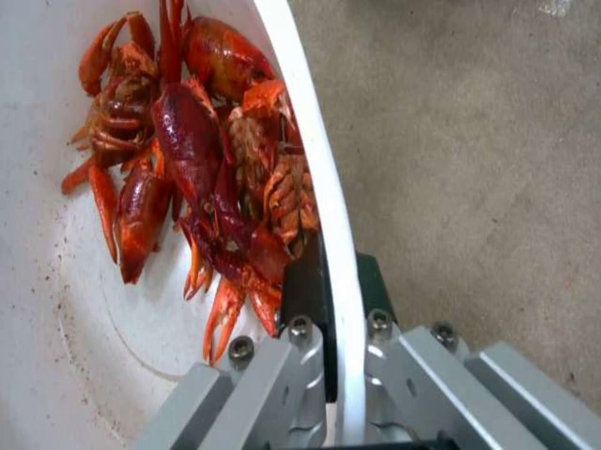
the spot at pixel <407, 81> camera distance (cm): 65.3
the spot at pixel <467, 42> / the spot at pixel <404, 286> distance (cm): 40.6
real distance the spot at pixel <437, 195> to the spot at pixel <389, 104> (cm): 18.2
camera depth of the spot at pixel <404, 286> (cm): 71.0
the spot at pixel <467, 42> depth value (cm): 60.9
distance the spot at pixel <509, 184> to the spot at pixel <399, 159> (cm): 22.0
